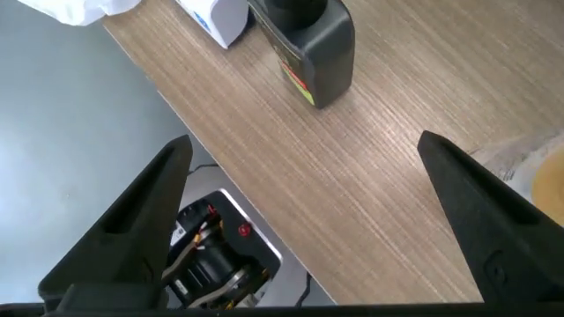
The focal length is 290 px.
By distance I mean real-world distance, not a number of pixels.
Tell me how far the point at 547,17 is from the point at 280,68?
0.208 meters

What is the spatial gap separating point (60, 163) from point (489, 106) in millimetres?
1345

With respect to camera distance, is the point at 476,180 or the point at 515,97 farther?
the point at 515,97

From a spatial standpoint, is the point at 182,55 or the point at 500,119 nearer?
the point at 500,119

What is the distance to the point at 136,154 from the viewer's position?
105.5 centimetres

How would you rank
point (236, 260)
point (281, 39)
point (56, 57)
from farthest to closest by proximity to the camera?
point (56, 57) → point (236, 260) → point (281, 39)

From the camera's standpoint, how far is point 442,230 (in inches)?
8.40

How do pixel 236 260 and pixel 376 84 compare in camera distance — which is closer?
pixel 376 84

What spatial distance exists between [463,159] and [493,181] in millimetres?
12

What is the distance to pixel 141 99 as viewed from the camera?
108.0 centimetres

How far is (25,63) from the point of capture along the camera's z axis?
1.181 metres

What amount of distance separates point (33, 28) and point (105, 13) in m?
1.318

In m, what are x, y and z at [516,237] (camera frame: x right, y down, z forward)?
(0.058, 0.020, 0.070)

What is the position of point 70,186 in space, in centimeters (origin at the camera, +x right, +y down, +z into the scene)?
(-79.9, 11.2, 108.7)

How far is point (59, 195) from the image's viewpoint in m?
1.093

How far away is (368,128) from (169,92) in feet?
0.612

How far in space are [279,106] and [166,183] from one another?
0.169 m

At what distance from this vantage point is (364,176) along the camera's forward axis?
22.9cm

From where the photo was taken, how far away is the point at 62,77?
1.146 meters

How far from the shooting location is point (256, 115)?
0.254m

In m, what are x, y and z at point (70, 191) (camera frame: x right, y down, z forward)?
(-0.798, 0.132, 1.085)

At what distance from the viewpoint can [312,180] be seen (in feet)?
0.780

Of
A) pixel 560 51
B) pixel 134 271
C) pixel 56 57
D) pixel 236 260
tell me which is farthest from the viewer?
pixel 56 57
